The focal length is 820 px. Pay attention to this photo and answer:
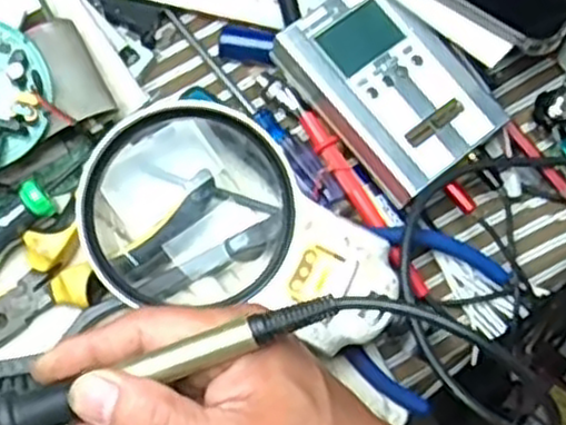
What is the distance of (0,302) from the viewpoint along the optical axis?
0.384 m

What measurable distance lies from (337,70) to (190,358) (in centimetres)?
16.7

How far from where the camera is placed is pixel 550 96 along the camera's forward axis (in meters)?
0.425

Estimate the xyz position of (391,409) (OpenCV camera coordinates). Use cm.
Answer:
(5.2, 9.4, 38.5)

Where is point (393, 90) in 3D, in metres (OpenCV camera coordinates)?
(0.053, -0.058, 0.399)

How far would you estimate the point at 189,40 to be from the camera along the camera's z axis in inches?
17.45

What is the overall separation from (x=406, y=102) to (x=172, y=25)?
0.449ft

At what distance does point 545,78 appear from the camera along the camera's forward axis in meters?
0.451

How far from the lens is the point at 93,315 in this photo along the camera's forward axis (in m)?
0.380

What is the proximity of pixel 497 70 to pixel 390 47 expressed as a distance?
0.073 meters

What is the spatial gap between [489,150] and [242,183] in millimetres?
130

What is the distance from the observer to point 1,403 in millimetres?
313

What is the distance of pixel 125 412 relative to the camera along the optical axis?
0.956ft

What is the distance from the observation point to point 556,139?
42.5 centimetres

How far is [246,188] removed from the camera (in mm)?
435

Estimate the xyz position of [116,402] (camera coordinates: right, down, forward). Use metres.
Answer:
(-0.061, 0.069, 0.294)
